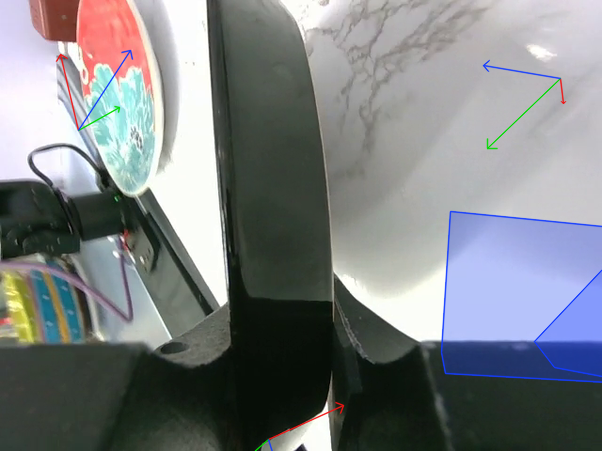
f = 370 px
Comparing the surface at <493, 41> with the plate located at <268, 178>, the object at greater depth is the surface at <493, 41>.
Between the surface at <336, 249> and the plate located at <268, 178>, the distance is 157 millimetres.
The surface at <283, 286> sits 84 millimetres from the camera.
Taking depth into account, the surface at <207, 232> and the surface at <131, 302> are 318 millimetres apart.
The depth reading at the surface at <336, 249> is 236 millimetres.
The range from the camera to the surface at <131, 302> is 593 millimetres.
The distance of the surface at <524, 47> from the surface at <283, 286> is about 132 millimetres.
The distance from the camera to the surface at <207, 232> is 360 millimetres.
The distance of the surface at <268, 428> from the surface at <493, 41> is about 159 millimetres.
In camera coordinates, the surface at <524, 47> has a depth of 138 millimetres.
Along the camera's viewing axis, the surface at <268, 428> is 86 millimetres out.
